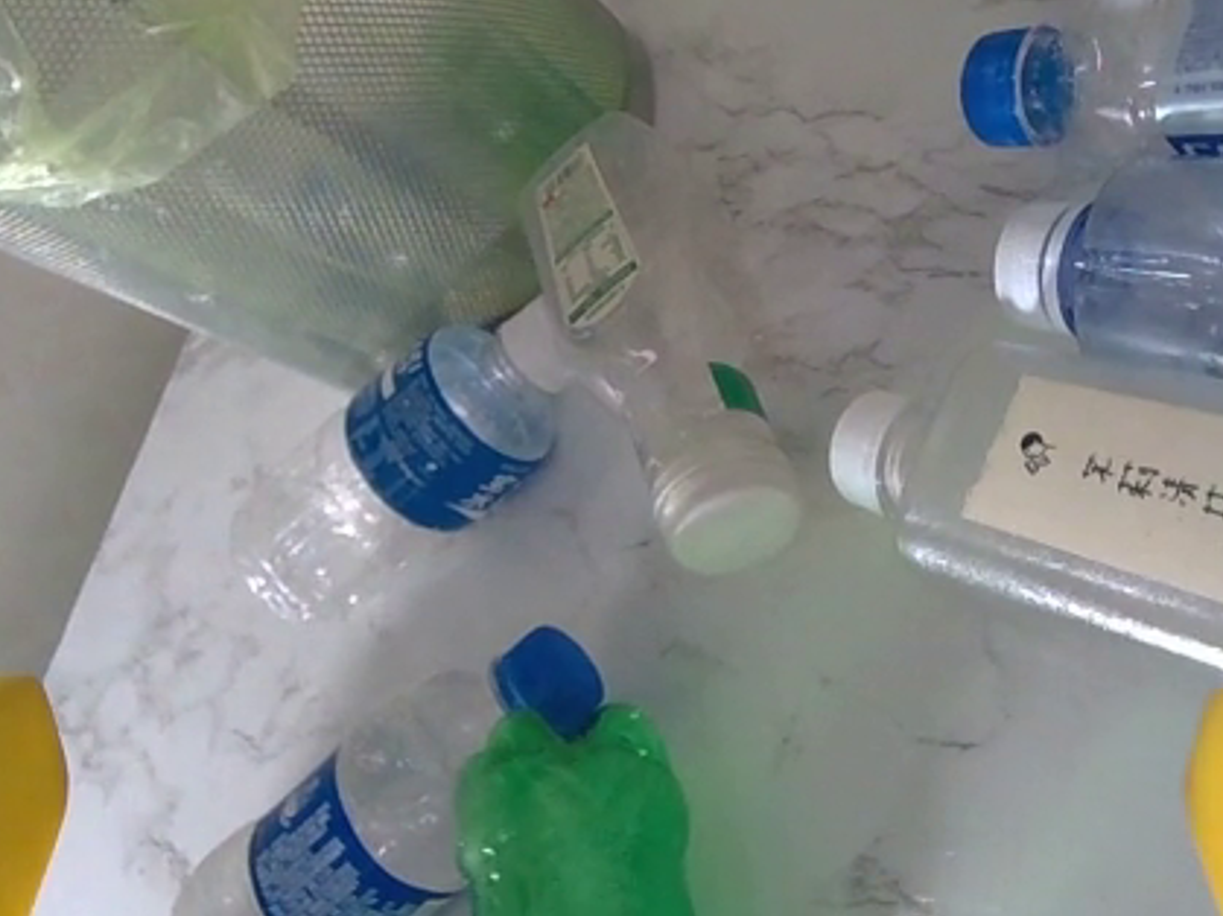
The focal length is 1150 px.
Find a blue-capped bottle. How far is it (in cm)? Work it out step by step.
Location: (448, 436)
Opposite edges: (358, 394), (459, 529)
Apparent size = √((459 − 358)² + (529 − 394)²) = 169 px
True size ≈ 6.1 cm
Distance = focal length × true size / apparent size = 1150 × 6.1 / 169 = 41.5 cm
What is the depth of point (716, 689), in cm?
32.8
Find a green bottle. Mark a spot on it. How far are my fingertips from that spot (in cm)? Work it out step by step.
Where the fingertips would meet: pixel (625, 744), depth ≈ 9.3 cm
Green bottle: pixel (570, 824), depth ≈ 27.9 cm
Ahead = object depth − fingertip depth = 27.9 − 9.3 = 18.6 cm
Right of the fingertips ≈ -1.2 cm
Down from the fingertips ≈ 9.1 cm
Total distance = √(ahead² + right² + down²) = √(18.6² + (-1.2)² + 9.1²) = 20.7 cm
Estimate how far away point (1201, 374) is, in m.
0.227
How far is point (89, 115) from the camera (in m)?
0.342
